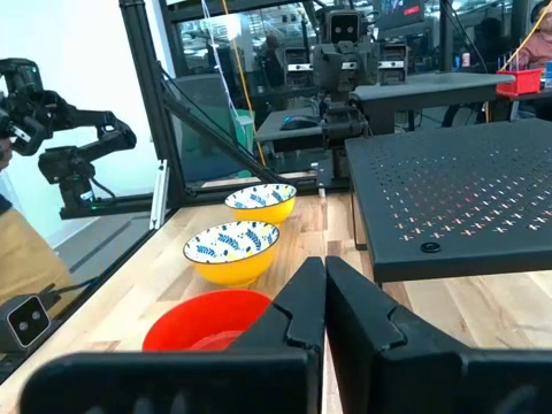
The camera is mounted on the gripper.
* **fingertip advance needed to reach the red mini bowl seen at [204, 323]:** 21.5 cm
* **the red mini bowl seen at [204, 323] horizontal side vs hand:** left
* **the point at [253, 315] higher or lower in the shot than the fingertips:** lower
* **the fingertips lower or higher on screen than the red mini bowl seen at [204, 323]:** higher
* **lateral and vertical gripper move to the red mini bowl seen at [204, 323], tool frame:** 9.9 cm to the left, 18.5 cm down
